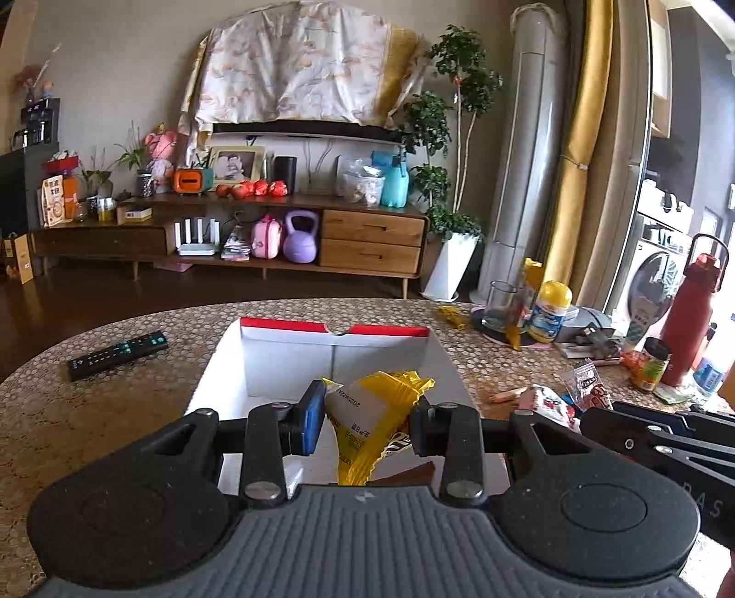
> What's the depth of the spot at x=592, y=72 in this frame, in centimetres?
roughly 107.6 cm
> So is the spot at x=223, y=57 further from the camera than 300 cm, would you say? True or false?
false
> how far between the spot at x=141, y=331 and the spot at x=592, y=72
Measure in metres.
roughly 1.940 m
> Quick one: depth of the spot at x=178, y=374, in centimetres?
roughly 39.7 cm
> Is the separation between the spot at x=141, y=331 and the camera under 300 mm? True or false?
false
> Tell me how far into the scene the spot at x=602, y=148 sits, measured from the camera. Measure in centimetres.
roughly 125.9 cm
